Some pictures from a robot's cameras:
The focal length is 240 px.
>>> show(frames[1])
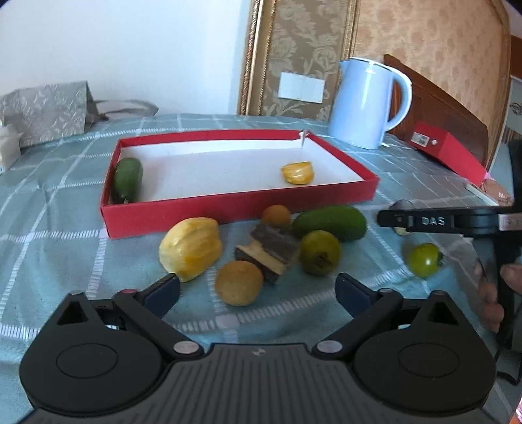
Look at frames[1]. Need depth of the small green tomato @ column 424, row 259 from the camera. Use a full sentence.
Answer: The small green tomato @ column 424, row 259 sits 7.1 in from the camera.
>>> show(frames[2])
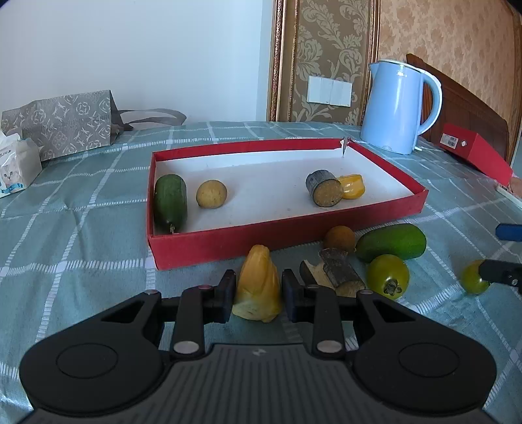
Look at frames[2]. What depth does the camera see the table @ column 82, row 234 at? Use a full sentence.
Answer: The range from the camera to the table @ column 82, row 234 is 7.9 in.
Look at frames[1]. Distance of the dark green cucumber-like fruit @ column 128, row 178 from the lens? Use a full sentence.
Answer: The camera sees the dark green cucumber-like fruit @ column 128, row 178 at a depth of 8.4 in.
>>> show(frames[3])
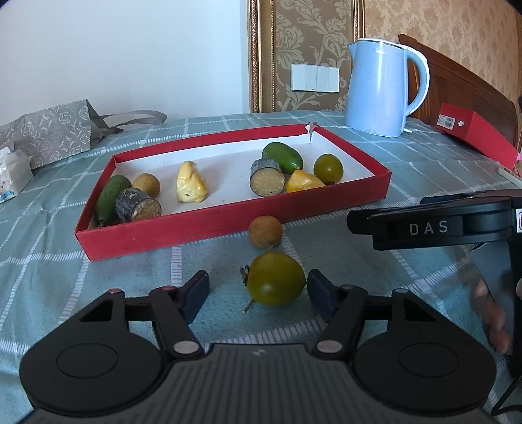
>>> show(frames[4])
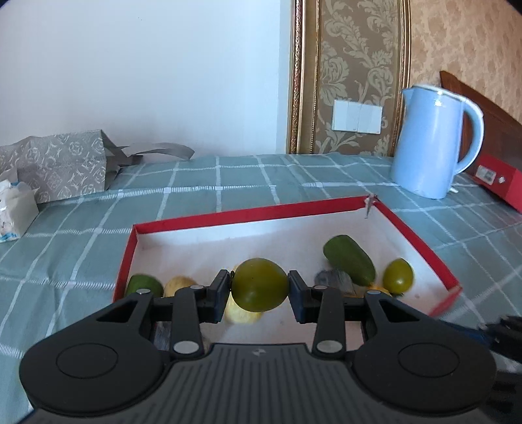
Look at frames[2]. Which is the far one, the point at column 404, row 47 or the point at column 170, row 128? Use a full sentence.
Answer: Between the point at column 170, row 128 and the point at column 404, row 47, the one that lies farther from the camera is the point at column 404, row 47.
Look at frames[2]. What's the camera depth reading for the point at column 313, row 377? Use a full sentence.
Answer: The depth of the point at column 313, row 377 is 1.9 in.
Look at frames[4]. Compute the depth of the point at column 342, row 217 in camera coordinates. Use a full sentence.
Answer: The point at column 342, row 217 sits 12.7 in from the camera.
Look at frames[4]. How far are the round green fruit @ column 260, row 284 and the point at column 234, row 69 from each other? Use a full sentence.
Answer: The 3D distance between the round green fruit @ column 260, row 284 and the point at column 234, row 69 comes to 26.0 in.
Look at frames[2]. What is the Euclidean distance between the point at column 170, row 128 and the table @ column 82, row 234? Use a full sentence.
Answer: Measured point to point, the point at column 170, row 128 and the table @ column 82, row 234 are 16.2 in apart.
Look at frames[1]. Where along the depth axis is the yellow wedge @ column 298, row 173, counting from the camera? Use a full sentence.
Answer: The camera's distance to the yellow wedge @ column 298, row 173 comes out to 11.7 in.
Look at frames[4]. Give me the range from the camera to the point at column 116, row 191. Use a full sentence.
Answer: The point at column 116, row 191 has a depth from the camera of 15.4 in.
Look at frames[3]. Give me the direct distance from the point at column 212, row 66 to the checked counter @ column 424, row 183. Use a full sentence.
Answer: In the real scene, the point at column 212, row 66 and the checked counter @ column 424, row 183 are separated by 27.3 in, point to point.
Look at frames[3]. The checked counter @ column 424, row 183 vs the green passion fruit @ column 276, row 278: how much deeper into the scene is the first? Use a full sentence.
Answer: Relative to the camera, the checked counter @ column 424, row 183 is deeper than the green passion fruit @ column 276, row 278 by 6.4 in.
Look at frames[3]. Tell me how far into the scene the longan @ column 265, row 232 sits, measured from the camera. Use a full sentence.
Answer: The depth of the longan @ column 265, row 232 is 7.3 in.
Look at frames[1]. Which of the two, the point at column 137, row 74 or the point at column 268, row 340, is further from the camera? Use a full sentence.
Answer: Of the point at column 137, row 74 and the point at column 268, row 340, the one sitting further away is the point at column 137, row 74.
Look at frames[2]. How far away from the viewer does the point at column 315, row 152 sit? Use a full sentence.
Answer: The camera depth at the point at column 315, row 152 is 15.3 in.
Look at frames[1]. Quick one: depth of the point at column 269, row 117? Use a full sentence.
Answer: The range from the camera to the point at column 269, row 117 is 27.1 in.
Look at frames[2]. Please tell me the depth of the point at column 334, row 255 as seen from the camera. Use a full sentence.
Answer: The distance from the camera to the point at column 334, row 255 is 6.1 in.
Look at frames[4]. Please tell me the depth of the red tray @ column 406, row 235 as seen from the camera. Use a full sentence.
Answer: Along the camera's viewing axis, the red tray @ column 406, row 235 is 10.3 in out.
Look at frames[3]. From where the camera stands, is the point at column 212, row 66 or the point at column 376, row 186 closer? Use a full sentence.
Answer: Of the point at column 376, row 186 and the point at column 212, row 66, the one nearer the lens is the point at column 376, row 186.
